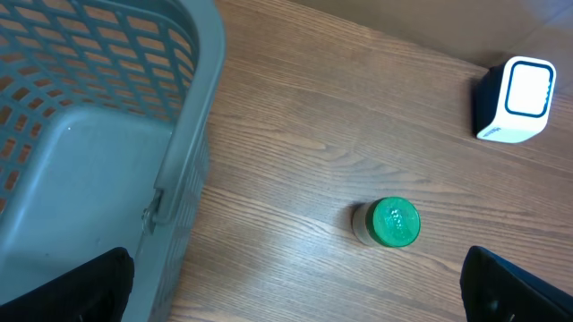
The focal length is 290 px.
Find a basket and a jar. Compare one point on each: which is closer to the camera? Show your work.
Basket: pixel (112, 63), depth: about 30.5 cm
Jar: pixel (387, 222), depth: about 37.3 cm
Comparison: 30.5 < 37.3
Answer: basket
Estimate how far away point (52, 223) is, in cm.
38.4
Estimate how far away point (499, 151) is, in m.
0.51
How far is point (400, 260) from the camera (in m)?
0.45
